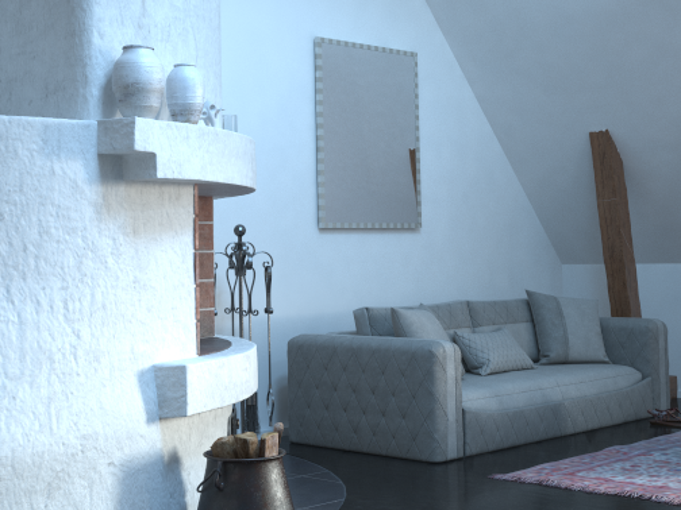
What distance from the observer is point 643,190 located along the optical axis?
27.5ft

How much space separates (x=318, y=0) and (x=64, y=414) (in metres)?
3.90

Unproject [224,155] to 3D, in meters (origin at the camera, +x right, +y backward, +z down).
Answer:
(-0.48, -4.92, -0.41)

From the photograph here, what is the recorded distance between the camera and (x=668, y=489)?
17.9 ft

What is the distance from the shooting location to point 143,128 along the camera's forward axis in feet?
14.5

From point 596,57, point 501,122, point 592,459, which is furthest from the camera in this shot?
point 501,122

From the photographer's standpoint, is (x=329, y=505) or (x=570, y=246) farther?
(x=570, y=246)

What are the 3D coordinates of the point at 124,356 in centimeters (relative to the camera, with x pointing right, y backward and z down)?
(-82, -456, 39)

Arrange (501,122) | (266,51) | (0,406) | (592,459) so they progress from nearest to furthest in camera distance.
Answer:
(0,406) → (592,459) → (266,51) → (501,122)

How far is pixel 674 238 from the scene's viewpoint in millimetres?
8537

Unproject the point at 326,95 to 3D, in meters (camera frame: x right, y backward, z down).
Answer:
(-0.09, -7.40, -0.99)

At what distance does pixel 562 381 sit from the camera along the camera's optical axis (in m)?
7.11

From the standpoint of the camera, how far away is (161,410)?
4.67 m

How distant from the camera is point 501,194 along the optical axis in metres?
8.79

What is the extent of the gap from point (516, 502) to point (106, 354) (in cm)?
190

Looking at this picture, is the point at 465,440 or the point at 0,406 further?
the point at 465,440

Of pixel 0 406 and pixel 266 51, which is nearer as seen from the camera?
pixel 0 406

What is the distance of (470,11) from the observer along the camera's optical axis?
804 cm

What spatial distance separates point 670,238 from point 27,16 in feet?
17.4

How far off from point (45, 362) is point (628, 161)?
5104 millimetres

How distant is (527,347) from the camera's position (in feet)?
25.4

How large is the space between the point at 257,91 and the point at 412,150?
1.41 m

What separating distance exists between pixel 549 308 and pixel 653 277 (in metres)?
1.41
